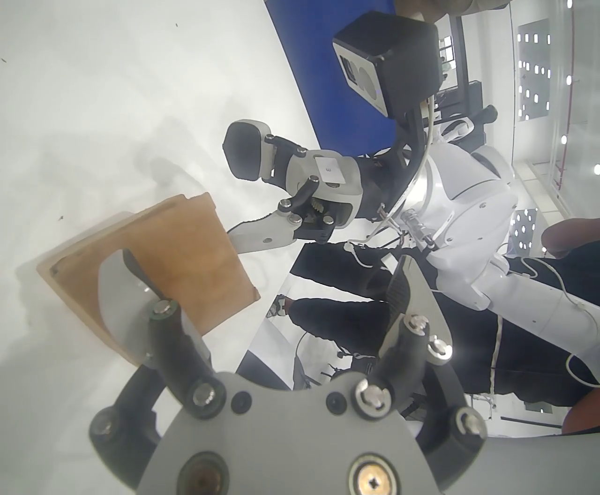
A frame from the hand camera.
Which one is more distant from the lens: pixel <147, 307> or pixel <104, 44>?
Pixel <104, 44>
Tell me the distance from the viewpoint to pixel <52, 321>.
0.141 metres
Depth of pixel <337, 384> from the viewer?
0.062 metres
